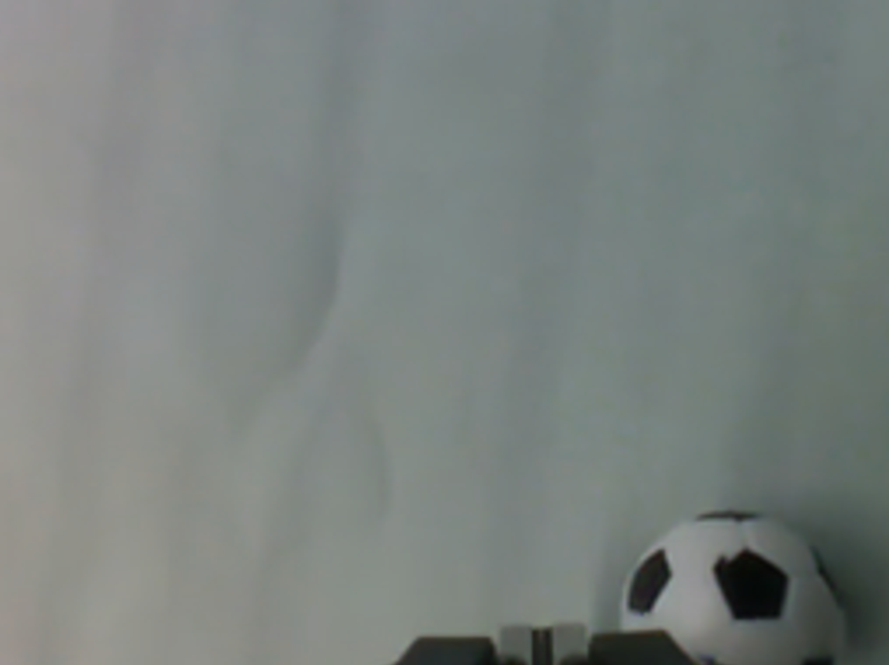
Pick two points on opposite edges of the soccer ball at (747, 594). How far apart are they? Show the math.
True size ~ 3.2 cm
Edges: (642, 559), (844, 626)
Apparent size = sqrt((844 - 642)**2 + (626 - 559)**2) = 213 px
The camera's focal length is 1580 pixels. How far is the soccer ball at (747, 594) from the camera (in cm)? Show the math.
Distance from the camera = focal length * true size / apparent size = 1580 * 3.2 / 213 = 23.7 cm
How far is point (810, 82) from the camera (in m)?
0.261
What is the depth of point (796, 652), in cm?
23.6
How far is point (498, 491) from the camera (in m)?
0.271
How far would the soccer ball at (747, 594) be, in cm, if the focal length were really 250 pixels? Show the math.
Distance from the camera = focal length * true size / apparent size = 250 * 3.2 / 213 = 3.8 cm
